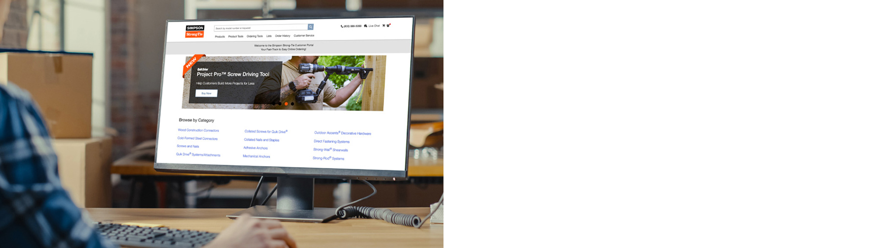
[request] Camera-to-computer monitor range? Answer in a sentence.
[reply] The distance from the camera to the computer monitor is 124.6 centimetres.
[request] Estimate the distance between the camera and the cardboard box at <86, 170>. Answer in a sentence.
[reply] Measured from the camera, the cardboard box at <86, 170> is 227.0 centimetres away.
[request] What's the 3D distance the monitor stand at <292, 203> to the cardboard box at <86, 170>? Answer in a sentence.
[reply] The Euclidean distance from the monitor stand at <292, 203> to the cardboard box at <86, 170> measures 134.2 centimetres.
